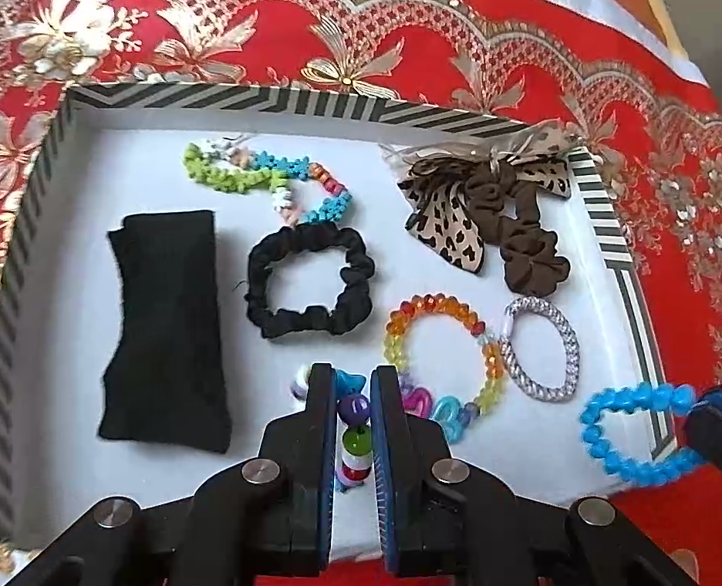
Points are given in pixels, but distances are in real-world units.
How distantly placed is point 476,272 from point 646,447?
149 mm

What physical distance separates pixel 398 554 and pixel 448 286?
195 mm

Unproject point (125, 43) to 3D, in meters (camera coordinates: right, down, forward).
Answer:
(-0.161, -0.169, 0.263)

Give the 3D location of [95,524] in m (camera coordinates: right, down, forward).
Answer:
(-0.042, 0.038, 0.061)

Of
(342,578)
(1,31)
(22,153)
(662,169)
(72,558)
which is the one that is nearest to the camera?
(72,558)

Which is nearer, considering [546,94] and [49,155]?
[49,155]

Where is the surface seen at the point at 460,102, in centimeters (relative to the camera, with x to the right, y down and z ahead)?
(7.4, -13.9, 32.5)

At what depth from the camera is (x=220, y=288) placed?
8.60 inches

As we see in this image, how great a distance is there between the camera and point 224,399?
0.595 ft

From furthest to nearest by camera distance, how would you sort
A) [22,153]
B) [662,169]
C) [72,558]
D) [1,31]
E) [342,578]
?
[662,169]
[1,31]
[22,153]
[342,578]
[72,558]

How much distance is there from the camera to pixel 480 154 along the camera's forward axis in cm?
26.8

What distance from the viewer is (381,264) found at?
24.8 centimetres

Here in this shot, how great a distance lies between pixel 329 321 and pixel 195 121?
0.136m

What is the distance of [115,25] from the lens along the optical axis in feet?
0.853

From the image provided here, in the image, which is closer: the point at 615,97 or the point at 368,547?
the point at 368,547

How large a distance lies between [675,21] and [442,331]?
2.846 ft

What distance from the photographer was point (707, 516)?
0.796 ft

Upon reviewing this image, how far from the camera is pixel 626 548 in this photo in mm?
58

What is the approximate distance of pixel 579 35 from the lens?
1.172ft

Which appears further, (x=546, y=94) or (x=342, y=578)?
(x=546, y=94)

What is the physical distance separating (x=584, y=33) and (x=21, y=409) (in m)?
0.496

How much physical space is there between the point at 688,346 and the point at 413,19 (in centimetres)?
32.0

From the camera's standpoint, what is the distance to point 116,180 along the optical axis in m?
0.224
